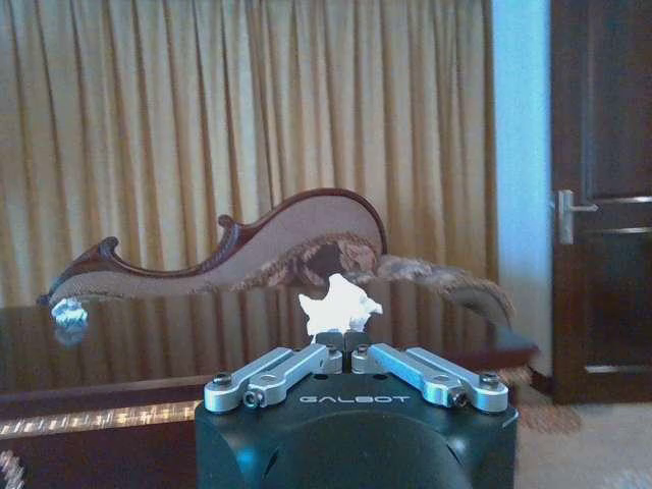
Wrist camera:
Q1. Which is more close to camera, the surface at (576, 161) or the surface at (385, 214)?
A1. the surface at (576, 161)

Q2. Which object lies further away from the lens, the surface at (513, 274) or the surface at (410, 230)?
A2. the surface at (410, 230)

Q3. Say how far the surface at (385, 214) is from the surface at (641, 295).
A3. 1.39 m

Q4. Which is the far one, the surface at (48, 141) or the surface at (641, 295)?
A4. the surface at (48, 141)

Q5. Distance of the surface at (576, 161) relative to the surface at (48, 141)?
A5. 2.81 m

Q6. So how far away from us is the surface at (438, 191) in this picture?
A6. 2.61 m

